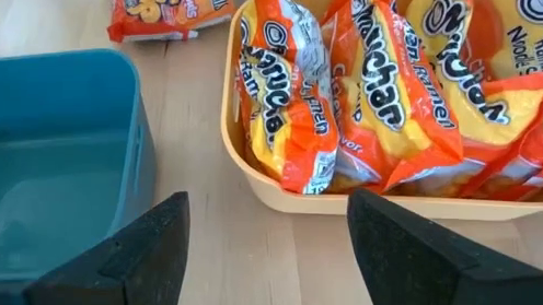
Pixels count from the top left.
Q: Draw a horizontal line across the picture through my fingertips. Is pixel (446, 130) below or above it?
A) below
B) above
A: B)
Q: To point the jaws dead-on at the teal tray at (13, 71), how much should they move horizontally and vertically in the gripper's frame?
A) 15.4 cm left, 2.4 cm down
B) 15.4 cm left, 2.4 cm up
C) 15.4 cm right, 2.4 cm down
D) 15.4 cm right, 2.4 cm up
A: B)
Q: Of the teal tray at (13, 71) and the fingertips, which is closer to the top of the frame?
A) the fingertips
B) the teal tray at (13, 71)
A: B)
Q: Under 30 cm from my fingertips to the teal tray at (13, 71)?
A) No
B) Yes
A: B)
